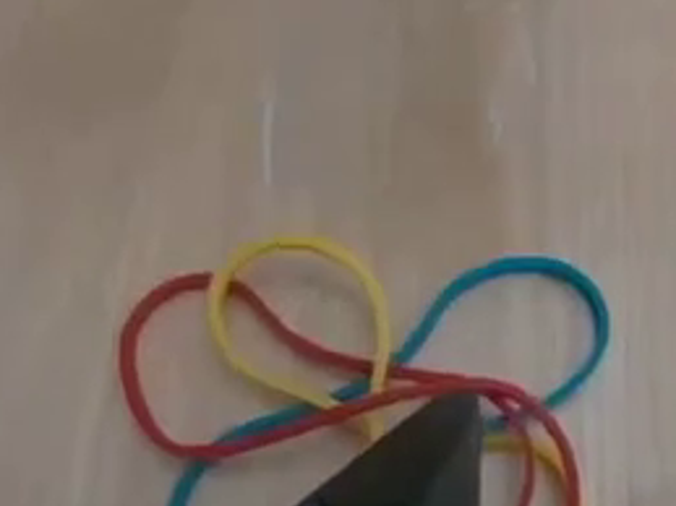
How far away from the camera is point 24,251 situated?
0.17 metres

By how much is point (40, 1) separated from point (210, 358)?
0.09m

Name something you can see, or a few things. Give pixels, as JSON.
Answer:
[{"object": "central rubber bands", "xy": [361, 405]}]

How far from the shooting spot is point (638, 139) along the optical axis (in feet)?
0.55

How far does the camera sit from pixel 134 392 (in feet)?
0.49

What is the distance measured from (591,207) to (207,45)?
86 mm

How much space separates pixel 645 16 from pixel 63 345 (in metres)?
0.14

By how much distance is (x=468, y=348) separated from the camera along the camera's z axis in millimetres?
149

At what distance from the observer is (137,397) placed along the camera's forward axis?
0.494 ft

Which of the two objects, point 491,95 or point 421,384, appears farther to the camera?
point 491,95

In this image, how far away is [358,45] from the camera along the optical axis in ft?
0.60

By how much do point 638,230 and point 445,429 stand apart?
0.09 m

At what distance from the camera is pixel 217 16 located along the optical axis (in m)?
0.19

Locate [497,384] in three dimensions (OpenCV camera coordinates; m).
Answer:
(0.028, 0.023, 0.144)

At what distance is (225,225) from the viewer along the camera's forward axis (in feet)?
0.54

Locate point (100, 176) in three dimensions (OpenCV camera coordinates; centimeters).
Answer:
(-4.3, -1.4, 17.2)

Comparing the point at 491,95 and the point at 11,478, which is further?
the point at 491,95
